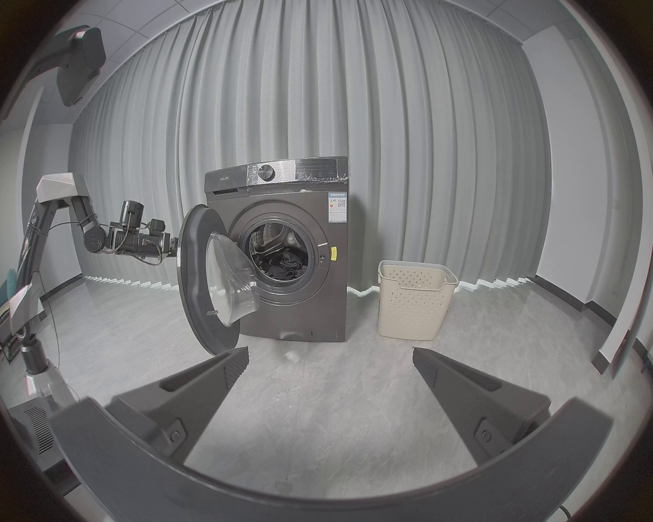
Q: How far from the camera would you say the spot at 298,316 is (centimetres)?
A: Approx. 80 centimetres.
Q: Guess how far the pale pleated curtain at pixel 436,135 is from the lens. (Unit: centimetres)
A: Approx. 94 centimetres.
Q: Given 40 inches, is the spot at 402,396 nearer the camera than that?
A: Yes.
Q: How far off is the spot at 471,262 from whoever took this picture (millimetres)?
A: Approx. 1234 millimetres.
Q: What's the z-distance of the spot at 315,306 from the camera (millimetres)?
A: Approx. 771 millimetres.
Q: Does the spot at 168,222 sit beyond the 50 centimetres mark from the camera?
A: Yes.
